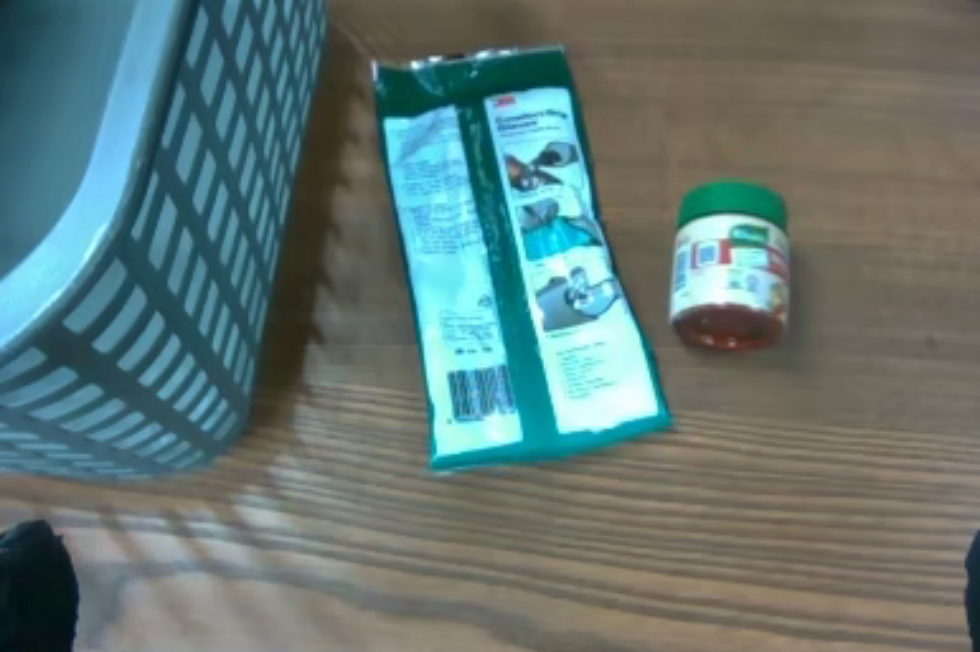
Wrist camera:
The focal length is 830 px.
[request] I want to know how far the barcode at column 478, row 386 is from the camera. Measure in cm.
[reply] It's roughly 47.2 centimetres from the lens.
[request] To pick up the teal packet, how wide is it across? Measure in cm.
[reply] Just about 12.3 centimetres.
